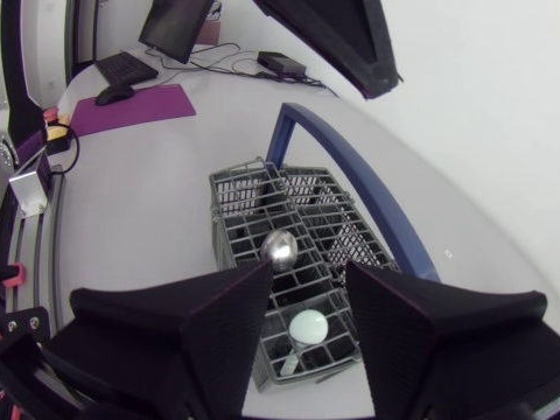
Before the grasp: does the shiny round-bowled metal spoon near (280, 247) fit within a 60 mm grip aperture?
A: Yes
B: No
A
